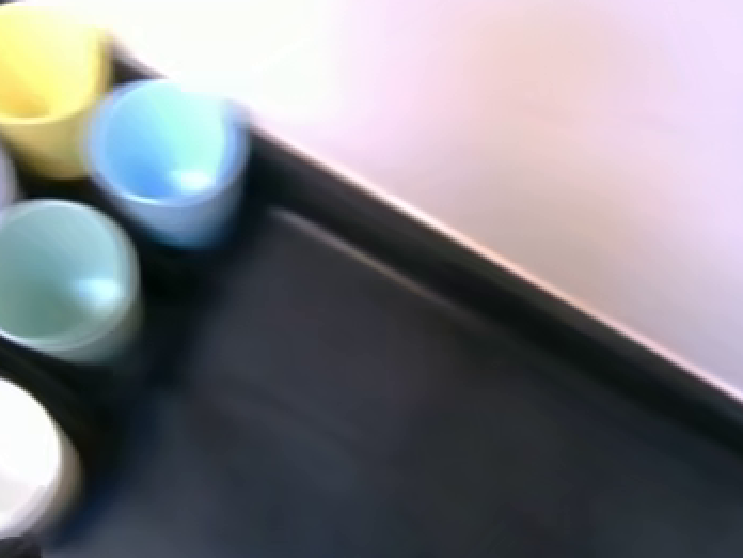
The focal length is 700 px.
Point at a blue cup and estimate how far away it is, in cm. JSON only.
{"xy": [165, 133], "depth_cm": 36.4}
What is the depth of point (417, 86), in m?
0.319
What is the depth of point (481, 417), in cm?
42.7
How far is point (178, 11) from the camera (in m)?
0.355
